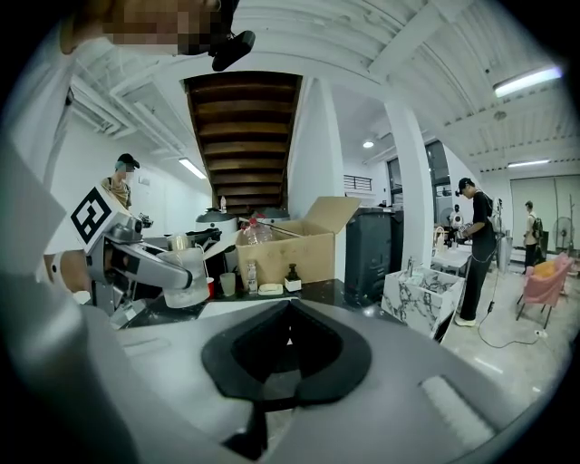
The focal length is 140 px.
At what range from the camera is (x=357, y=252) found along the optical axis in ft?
3.794

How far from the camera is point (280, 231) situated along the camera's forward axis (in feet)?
3.463

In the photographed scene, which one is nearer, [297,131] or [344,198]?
[344,198]

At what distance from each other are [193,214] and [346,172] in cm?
660.9

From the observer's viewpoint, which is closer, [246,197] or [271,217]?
[271,217]

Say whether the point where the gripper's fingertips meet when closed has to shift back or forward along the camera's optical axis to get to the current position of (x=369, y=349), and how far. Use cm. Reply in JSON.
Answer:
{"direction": "back", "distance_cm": 6.3}

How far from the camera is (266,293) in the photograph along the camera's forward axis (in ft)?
2.104

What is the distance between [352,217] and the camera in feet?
3.767

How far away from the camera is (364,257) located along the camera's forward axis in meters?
1.132

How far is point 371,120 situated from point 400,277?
5594 millimetres

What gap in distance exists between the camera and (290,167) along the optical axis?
2.369 m

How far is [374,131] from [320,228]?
6.224m

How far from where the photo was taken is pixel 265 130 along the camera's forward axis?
150.5 cm

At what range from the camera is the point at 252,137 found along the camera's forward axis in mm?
1611

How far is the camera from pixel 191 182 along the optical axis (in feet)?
10.914

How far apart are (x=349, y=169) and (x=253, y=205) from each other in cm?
562.9

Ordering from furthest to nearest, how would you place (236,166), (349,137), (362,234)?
(349,137) → (236,166) → (362,234)

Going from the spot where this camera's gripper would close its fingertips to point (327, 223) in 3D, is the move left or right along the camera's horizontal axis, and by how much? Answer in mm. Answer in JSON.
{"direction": "right", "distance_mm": 251}

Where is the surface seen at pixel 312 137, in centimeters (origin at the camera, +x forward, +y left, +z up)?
(130.0, -24.0, 100.4)

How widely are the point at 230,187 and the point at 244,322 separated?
8.657 feet

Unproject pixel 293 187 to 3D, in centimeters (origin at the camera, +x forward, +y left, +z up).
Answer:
(228.8, -5.7, 74.8)

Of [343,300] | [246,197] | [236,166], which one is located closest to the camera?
[343,300]

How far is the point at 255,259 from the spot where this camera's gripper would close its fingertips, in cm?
61.6

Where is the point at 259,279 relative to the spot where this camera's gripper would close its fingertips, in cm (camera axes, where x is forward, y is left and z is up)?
(60.4, 15.6, -21.2)

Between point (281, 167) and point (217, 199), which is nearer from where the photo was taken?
point (281, 167)

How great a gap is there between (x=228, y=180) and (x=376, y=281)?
96.99 inches

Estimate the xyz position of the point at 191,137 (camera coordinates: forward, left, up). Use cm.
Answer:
(172.5, 162.6, 155.1)
